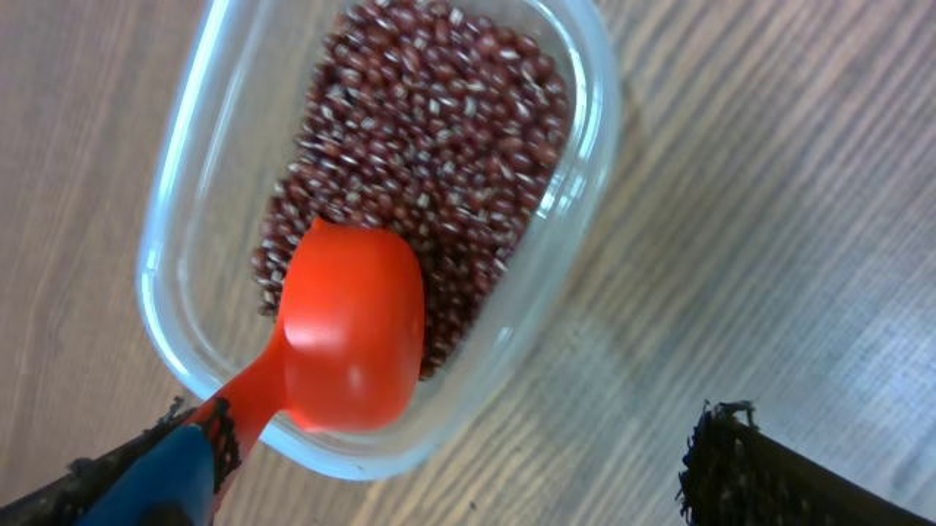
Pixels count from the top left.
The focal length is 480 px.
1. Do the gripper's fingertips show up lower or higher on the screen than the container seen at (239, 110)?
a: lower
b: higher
a
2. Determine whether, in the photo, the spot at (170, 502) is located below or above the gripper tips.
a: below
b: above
a
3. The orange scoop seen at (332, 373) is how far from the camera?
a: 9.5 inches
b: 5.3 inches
b
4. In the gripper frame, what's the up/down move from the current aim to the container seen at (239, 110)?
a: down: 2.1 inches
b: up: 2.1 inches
b
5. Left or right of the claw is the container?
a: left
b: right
a
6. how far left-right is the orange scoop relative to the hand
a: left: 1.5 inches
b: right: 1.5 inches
a
